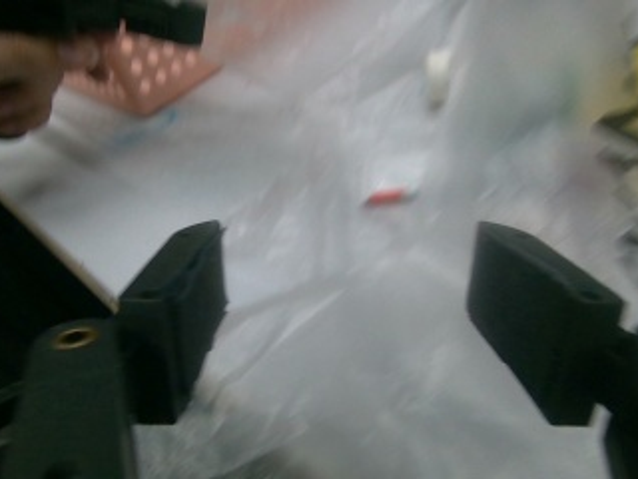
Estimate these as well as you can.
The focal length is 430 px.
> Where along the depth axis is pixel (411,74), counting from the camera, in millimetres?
320
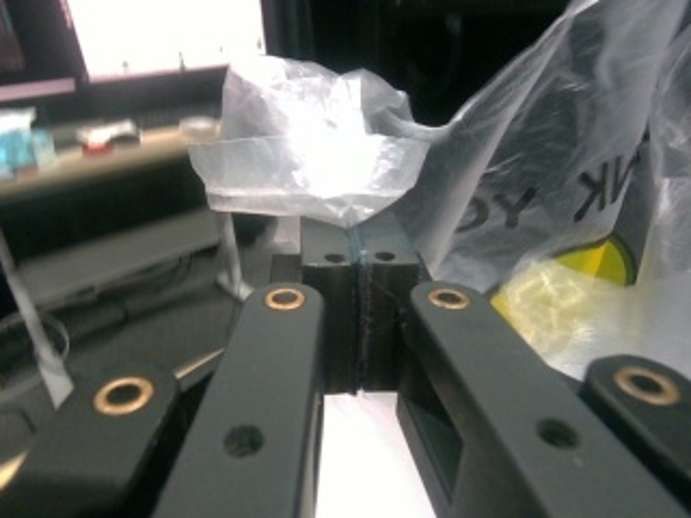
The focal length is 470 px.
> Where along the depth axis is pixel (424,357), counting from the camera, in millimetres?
76
